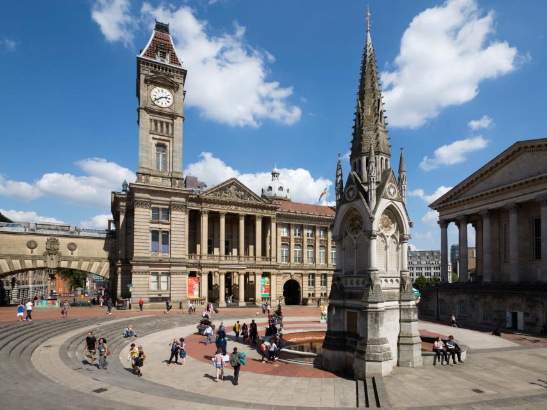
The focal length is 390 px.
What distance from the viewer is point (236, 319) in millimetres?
43097

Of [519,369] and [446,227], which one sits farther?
[446,227]

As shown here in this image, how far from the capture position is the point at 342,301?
2146 centimetres

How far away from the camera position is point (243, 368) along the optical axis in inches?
858

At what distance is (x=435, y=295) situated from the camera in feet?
167

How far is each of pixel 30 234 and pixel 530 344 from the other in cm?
5246

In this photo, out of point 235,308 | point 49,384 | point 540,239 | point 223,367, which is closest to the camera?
point 49,384

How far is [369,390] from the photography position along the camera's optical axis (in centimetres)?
1691

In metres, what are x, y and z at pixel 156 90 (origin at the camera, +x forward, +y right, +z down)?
(50.48, -14.97, -14.70)

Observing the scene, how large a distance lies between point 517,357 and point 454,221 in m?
34.3

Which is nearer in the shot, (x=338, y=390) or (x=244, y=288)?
(x=338, y=390)

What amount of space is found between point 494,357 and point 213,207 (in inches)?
1580

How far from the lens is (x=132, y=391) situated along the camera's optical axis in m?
16.6

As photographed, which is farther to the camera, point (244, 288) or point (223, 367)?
point (244, 288)

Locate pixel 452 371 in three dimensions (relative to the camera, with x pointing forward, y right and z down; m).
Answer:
(19.99, 9.29, 8.64)

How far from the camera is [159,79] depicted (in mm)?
50428

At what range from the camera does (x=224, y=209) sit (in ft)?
186

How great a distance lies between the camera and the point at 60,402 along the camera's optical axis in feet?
47.8

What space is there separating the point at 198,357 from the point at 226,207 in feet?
111

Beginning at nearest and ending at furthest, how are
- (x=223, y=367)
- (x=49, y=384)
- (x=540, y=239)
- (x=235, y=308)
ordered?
1. (x=49, y=384)
2. (x=223, y=367)
3. (x=540, y=239)
4. (x=235, y=308)

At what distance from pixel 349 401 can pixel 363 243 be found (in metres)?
8.09

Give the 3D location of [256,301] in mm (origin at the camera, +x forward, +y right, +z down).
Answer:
(56835, -2490, 14009)

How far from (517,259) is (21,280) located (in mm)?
85746
